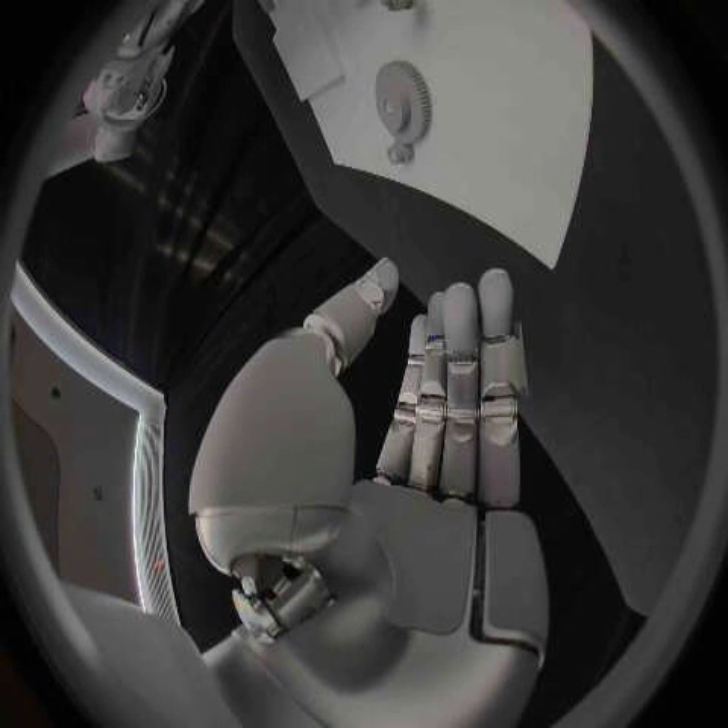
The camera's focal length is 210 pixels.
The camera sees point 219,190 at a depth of 1.0 metres.
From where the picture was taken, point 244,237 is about 1.3 metres away.
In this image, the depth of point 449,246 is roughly 0.2 metres.
